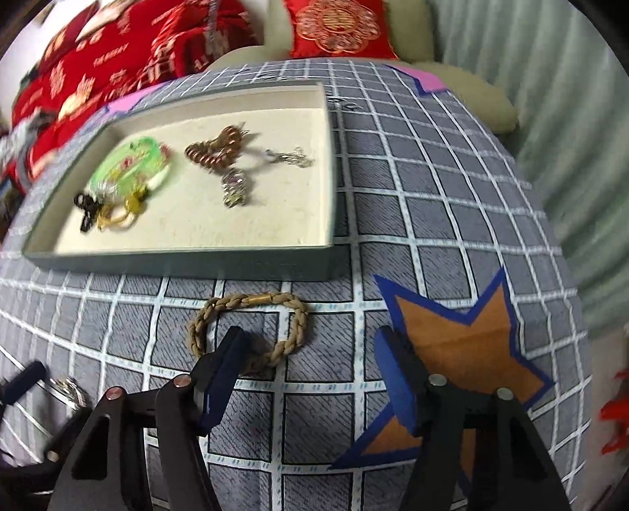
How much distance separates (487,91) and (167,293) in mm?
914

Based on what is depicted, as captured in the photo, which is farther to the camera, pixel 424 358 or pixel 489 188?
pixel 489 188

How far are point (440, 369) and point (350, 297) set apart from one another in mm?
65

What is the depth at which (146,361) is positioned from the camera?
11.0 cm

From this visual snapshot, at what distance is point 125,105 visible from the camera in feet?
1.076

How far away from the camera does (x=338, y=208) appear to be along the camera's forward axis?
16.5 centimetres

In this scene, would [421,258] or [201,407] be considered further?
[421,258]

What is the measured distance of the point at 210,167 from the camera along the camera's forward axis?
6.74 inches

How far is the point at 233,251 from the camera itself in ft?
0.352

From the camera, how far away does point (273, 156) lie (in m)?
0.187

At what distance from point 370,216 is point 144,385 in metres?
0.176

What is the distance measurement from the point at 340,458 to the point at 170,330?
0.114 meters

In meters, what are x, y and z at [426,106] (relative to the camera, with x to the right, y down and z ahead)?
(0.152, -0.204, 0.272)

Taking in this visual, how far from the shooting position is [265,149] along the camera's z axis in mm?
196

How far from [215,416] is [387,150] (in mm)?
225

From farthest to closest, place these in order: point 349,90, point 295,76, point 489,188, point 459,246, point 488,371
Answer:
point 295,76 > point 349,90 > point 489,188 > point 459,246 > point 488,371

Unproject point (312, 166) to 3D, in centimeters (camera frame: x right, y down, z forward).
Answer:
(-0.2, -6.9, 18.6)

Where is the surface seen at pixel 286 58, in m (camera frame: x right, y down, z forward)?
(-0.094, -0.699, 0.675)

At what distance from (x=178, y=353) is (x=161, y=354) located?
0.012m

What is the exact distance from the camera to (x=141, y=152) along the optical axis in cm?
19.5

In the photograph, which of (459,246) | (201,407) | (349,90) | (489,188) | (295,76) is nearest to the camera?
(201,407)

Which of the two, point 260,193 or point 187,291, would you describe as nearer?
point 187,291

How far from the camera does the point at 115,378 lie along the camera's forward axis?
10.2 centimetres
